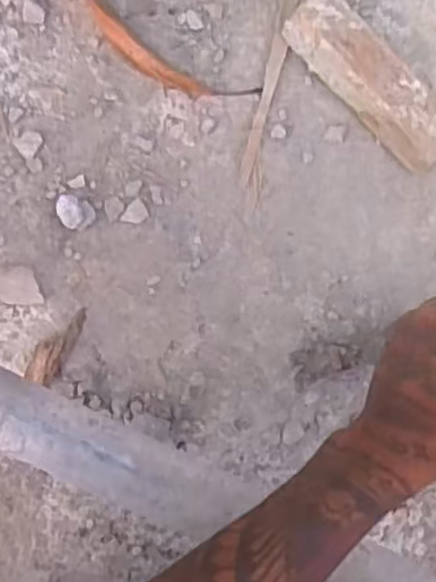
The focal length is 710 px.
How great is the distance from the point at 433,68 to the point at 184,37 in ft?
0.702

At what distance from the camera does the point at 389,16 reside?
0.622 metres

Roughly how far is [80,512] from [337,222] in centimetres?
31.7

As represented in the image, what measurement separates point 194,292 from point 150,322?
43 mm

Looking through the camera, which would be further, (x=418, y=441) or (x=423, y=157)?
(x=423, y=157)

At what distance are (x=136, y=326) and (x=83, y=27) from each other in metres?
0.241

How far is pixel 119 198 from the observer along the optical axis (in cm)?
57.3

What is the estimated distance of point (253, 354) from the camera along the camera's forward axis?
0.581 m

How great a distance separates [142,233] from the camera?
575 millimetres

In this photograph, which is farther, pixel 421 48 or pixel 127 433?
pixel 421 48

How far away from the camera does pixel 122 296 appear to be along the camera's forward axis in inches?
22.42

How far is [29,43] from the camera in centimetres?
57.4

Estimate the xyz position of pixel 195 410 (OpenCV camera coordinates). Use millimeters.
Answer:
(-18, 97, 570)

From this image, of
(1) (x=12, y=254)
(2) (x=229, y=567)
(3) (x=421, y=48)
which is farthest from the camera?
(3) (x=421, y=48)

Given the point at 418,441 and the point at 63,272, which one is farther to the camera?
the point at 63,272

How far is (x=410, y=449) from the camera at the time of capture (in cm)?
35.9

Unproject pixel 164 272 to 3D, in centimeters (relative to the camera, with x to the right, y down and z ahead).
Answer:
(-4.3, -1.4, 57.6)

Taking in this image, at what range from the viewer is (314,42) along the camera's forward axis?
1.891ft

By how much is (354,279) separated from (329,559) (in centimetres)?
30.1

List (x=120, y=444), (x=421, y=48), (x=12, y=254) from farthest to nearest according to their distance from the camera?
(x=421, y=48)
(x=12, y=254)
(x=120, y=444)

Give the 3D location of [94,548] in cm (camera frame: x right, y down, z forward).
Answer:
(-9.8, 20.4, 55.0)

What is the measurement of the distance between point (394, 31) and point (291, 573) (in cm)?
47.4

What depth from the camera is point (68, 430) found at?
1.392ft
